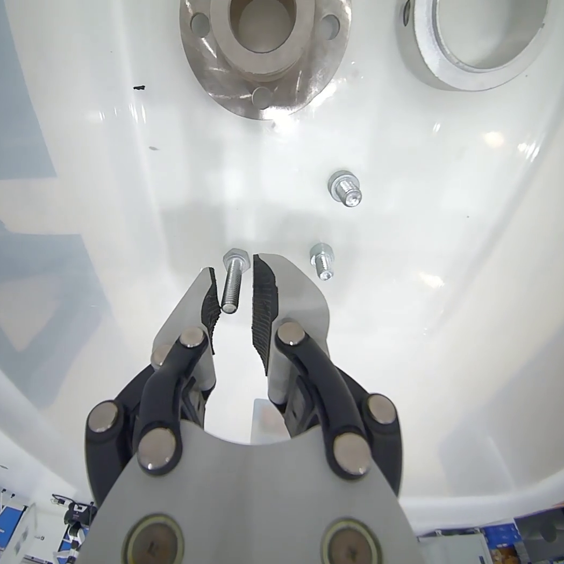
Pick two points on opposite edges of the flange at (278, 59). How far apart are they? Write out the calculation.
Real size ≈ 5.3 cm
Edge pixels: (187, 59), (341, 59)
Size in pixels = 341 − 187 = 154 px
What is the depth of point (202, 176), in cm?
11.9
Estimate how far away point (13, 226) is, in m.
0.145
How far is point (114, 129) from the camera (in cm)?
10.9
